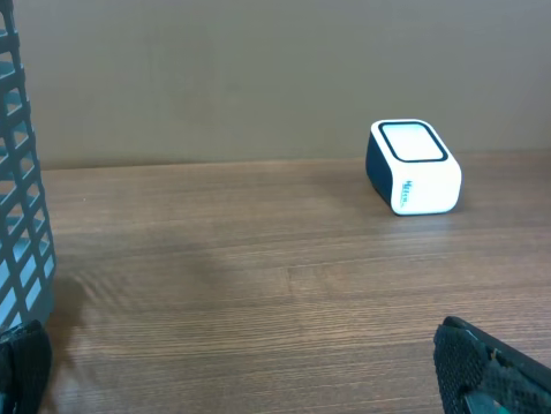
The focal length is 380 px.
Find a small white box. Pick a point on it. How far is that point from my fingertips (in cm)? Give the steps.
Where the fingertips would meet: at (242, 339), depth ~ 9.5 cm
Small white box: at (413, 171), depth ~ 45.0 cm
Forward = object depth - fingertip depth = 45.0 - 9.5 = 35.5 cm
Right of the fingertips ~ 20.3 cm
Down from the fingertips ~ -7.7 cm
Total distance = sqrt(forward**2 + right**2 + down**2) = sqrt(35.5**2 + 20.3**2 + (-7.7)**2) = 41.6 cm
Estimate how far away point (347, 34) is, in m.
0.547
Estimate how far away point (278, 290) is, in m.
0.360
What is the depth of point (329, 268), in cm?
38.6
